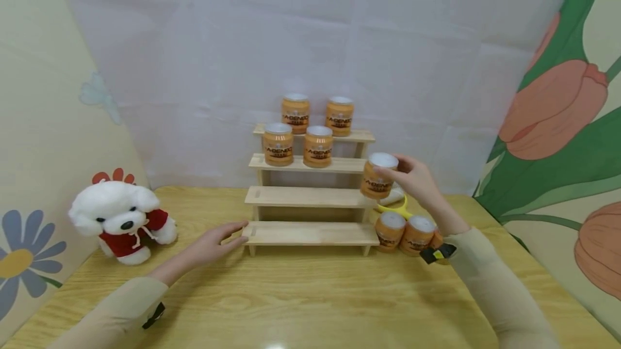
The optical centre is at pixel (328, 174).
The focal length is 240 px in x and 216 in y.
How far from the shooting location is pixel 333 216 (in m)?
0.666

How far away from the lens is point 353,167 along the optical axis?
56.7cm

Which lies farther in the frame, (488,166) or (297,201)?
(488,166)

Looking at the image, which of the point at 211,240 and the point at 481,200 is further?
the point at 481,200

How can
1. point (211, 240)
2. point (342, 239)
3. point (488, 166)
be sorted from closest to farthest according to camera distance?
point (211, 240) → point (342, 239) → point (488, 166)

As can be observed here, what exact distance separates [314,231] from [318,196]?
0.088 m

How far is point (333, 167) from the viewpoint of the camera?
1.861 feet

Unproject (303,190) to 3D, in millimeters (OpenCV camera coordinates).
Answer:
(-58, 41, 556)

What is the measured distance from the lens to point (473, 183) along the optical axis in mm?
785

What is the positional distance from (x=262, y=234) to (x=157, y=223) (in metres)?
0.220

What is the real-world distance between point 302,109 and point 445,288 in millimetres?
526

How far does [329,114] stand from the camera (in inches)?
22.07

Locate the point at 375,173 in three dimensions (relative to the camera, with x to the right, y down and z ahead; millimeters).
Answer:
(88, -4, 443)

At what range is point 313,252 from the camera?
548 millimetres

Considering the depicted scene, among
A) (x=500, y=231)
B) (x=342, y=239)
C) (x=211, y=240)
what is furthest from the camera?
(x=500, y=231)

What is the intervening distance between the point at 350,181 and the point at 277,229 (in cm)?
31.3

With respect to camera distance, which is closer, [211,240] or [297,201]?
[211,240]

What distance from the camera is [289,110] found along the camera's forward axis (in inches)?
21.10

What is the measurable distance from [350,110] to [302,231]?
32.4 cm

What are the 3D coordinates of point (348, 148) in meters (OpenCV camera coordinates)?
(0.058, -0.085, 0.676)

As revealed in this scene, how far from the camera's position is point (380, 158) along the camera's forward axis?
45.5 cm

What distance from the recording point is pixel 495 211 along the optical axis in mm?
710

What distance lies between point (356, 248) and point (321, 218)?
5.53 inches
